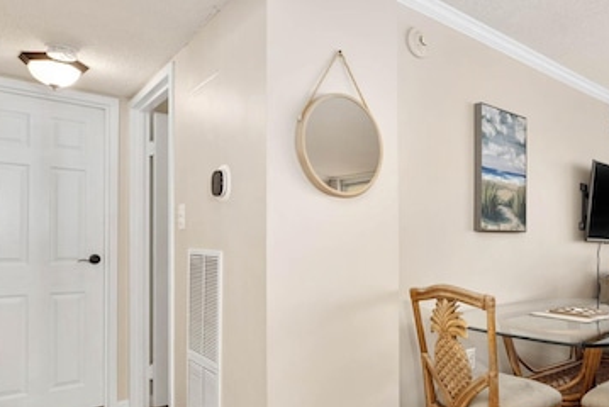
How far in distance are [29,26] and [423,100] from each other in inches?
76.1

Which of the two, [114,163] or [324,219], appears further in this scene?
[114,163]

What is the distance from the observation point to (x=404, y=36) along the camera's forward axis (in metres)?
2.57

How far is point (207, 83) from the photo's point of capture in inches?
93.5

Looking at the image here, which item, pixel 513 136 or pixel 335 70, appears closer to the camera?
pixel 335 70

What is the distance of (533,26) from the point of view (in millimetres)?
2878

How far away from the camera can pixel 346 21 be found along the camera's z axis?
6.70ft

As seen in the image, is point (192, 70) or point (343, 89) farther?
point (192, 70)

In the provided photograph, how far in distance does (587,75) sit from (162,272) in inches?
142

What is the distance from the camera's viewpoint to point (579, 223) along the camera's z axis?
11.7 feet

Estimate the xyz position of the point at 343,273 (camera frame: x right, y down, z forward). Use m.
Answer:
(0.17, 0.29, 1.93)

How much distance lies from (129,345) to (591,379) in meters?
2.92

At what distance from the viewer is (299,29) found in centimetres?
192

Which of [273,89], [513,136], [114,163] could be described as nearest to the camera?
[273,89]

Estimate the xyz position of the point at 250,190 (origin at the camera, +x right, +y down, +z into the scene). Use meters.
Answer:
(-0.20, -0.04, 1.93)

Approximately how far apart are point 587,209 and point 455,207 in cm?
166

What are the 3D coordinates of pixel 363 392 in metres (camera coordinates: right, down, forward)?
(0.26, 0.80, 1.95)

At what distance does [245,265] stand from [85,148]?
204cm

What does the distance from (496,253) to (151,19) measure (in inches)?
89.6

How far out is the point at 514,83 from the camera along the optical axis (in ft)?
10.3

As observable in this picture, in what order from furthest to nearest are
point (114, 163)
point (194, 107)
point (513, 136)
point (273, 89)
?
point (114, 163) > point (513, 136) > point (194, 107) > point (273, 89)

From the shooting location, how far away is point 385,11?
217 cm

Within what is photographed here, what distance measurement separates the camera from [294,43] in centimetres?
191
